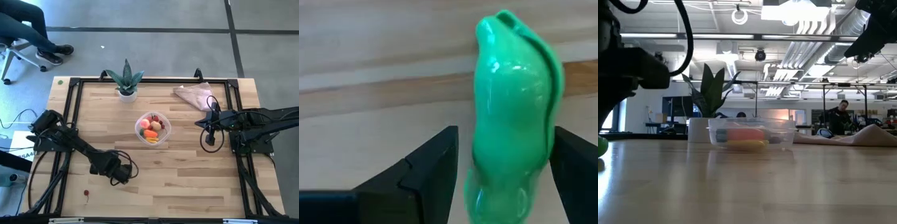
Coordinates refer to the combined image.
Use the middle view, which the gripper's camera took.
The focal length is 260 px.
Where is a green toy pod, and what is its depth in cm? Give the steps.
Position in the image: (514, 115)
Edges: (476, 121), (554, 127)
Span in pixels = √((554 − 476)² + (127 − 121)²) = 78 px
Physical span ≈ 2.8 cm
Distance = focal length × physical span / span in pixels = 260 × 2.8 / 78 = 9.3 cm
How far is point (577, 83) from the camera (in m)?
0.114
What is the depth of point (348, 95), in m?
0.117
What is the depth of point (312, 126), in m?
0.123
